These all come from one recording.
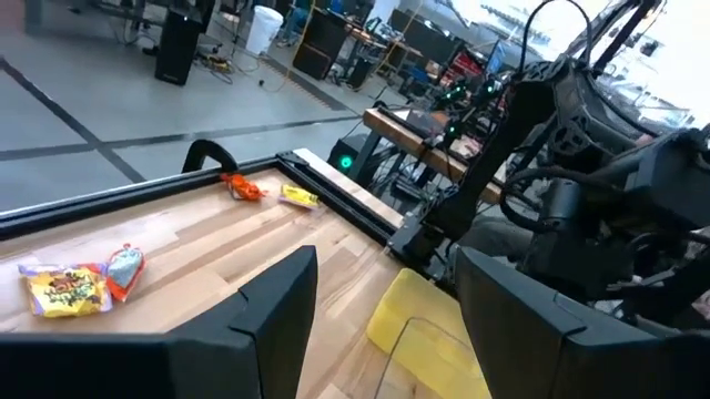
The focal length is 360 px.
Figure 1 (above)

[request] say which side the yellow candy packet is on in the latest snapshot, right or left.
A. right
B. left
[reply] B
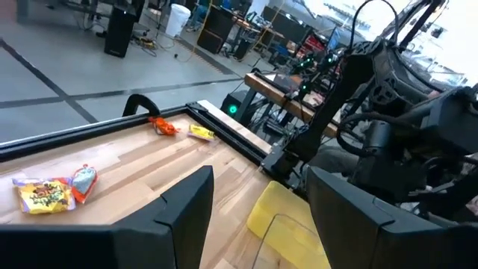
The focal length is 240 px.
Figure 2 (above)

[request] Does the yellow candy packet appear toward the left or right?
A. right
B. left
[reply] B
